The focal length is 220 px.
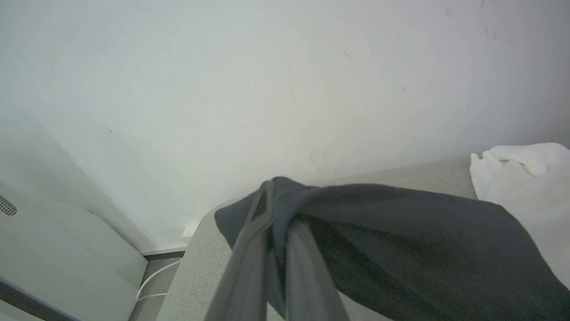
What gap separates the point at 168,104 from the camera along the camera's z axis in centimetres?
55.0

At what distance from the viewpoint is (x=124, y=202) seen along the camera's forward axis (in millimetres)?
774

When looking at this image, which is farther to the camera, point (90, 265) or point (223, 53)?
point (90, 265)

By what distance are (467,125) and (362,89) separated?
298 mm

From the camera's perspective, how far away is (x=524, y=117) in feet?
1.713

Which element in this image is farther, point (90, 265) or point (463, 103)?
point (90, 265)

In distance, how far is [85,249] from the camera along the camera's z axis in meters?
0.713

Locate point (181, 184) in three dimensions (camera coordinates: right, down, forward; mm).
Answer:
(-338, 47, 712)

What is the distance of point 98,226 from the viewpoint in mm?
811

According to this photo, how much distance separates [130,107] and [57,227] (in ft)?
1.547

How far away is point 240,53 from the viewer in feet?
1.552

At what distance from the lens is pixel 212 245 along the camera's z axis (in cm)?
44.6

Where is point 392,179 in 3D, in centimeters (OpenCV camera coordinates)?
(21.2, 1.8, 43.0)

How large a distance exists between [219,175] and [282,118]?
0.275m

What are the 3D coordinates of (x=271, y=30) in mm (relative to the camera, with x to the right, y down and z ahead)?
(-28, -287, 444)

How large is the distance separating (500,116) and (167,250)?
4.068 ft

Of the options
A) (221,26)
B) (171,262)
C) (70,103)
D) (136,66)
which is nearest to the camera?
(221,26)

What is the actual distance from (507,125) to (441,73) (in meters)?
0.250

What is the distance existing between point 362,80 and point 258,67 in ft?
0.776

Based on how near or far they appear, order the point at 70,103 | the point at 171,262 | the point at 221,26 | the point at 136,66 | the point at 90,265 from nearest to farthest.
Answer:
the point at 221,26 < the point at 136,66 < the point at 70,103 < the point at 90,265 < the point at 171,262

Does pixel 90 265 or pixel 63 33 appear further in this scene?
pixel 90 265

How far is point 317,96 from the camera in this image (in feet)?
1.711

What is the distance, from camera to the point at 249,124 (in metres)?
0.573
